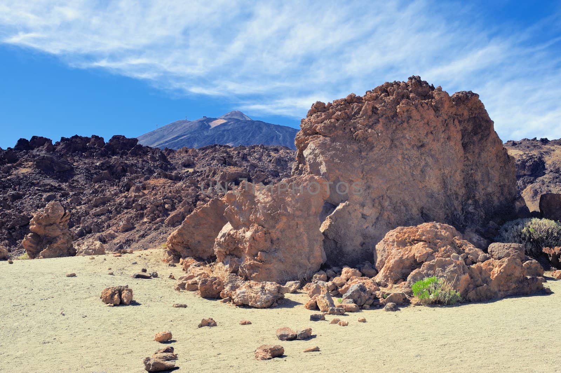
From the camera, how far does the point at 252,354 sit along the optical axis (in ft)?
13.3

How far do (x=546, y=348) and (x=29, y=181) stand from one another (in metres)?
30.6

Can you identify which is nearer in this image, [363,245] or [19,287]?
[19,287]

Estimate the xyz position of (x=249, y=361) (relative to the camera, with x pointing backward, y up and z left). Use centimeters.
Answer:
(-384, -160, 28)

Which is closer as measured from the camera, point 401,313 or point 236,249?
point 401,313

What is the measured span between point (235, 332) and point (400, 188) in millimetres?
5661

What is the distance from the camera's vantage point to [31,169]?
29547 mm

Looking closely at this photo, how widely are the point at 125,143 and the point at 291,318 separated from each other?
115ft

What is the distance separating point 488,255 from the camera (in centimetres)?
693

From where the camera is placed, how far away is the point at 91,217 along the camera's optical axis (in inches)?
869

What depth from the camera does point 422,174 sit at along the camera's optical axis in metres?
9.48

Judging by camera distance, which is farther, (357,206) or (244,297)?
(357,206)

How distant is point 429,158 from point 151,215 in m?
14.6

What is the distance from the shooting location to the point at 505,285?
20.7 feet

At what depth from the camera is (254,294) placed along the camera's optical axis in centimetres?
633

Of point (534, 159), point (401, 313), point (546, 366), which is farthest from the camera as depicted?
point (534, 159)

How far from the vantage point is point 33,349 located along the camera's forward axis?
4230 mm

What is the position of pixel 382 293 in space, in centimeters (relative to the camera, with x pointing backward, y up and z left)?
(-632, -161, -154)

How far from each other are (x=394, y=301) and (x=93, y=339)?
155 inches

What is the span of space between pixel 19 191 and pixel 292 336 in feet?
89.4

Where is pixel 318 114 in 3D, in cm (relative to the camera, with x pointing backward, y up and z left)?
(-1048, 181, -95)

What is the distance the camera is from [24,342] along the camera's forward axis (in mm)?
4461

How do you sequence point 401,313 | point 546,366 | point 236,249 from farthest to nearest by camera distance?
1. point 236,249
2. point 401,313
3. point 546,366
